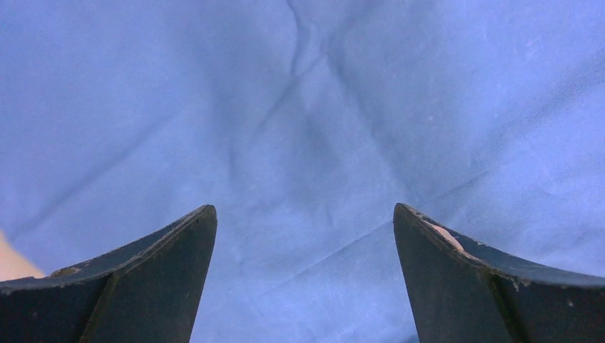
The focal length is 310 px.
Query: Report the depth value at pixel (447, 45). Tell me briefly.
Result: Around 177 mm.
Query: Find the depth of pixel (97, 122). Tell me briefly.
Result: 211 mm, roughly.
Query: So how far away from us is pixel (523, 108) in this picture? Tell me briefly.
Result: The depth is 185 mm.
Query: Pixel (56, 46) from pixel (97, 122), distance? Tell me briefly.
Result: Somewhere around 51 mm.
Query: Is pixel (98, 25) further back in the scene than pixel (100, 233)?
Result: No
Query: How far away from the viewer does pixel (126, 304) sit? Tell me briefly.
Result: I'd say 75 mm.
